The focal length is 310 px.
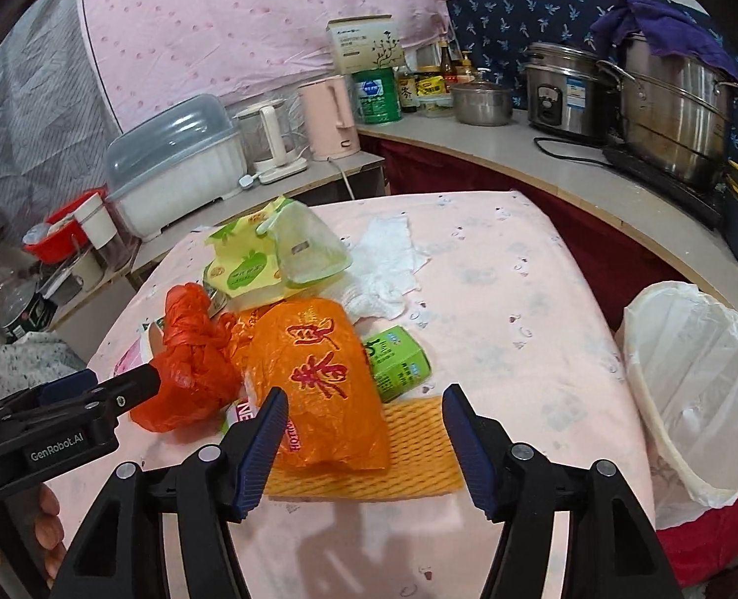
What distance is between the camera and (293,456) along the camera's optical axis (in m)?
0.156

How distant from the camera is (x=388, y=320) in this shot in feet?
0.922

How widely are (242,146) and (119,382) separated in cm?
77.8

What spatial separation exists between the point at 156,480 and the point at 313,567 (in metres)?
0.137

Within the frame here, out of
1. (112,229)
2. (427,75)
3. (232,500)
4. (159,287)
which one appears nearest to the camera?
(232,500)

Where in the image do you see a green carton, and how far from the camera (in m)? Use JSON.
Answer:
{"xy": [398, 362], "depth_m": 0.210}

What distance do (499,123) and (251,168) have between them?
0.697 m

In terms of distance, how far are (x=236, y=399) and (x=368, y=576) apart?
0.544 ft

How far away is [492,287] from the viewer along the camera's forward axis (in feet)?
0.938

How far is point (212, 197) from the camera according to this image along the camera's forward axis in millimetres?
708

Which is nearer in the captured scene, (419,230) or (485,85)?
(419,230)

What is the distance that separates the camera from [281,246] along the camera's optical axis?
0.236m

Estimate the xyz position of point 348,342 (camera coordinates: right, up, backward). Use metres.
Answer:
(-0.014, -0.029, -0.207)

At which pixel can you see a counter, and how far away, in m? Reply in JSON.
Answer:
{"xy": [536, 152], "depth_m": 0.496}

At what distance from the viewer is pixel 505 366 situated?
220 mm

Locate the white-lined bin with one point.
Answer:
(694, 379)

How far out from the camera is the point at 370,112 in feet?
2.652

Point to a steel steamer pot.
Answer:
(674,118)

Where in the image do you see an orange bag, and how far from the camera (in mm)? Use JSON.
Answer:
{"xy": [324, 375], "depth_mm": 180}

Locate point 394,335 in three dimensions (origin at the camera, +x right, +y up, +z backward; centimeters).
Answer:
(1.9, -2.7, -23.3)

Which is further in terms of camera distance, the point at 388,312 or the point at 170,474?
the point at 388,312

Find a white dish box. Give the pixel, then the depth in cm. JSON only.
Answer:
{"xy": [180, 157], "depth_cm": 58.5}

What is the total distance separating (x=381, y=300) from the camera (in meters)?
0.289
